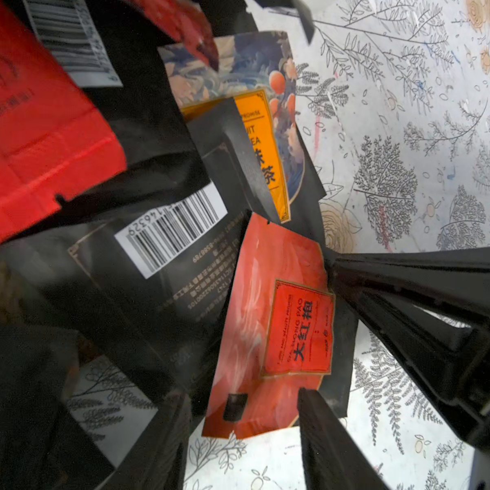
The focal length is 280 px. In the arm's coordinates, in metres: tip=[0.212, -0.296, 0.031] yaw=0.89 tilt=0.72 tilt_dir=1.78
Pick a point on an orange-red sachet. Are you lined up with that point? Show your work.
Orange-red sachet: at (271, 335)
Going straight down, the gripper lands at: (226, 391)
Offset right in the picture ≈ 0.020 m
Offset up in the picture ≈ 0.017 m
Picture right, in the arm's axes = (cos(yaw), sin(yaw)) = (cos(0.89), sin(0.89)) = (0.629, 0.777)
Picture up, in the arm's axes = (-sin(yaw), cos(yaw)) = (-0.777, 0.629)
Move = offset right · picture right + offset up · picture up = 0.020 · (0.629, 0.777) + 0.017 · (-0.777, 0.629) = (-0.001, 0.026) m
Goal = tip + move = (0.212, -0.296) + (-0.001, 0.026) = (0.211, -0.270) m
Length of the move = √((-0.001)² + 0.026²) = 0.026 m
Lined up (within 0.02 m)? 0.026 ≥ 0.02, so no
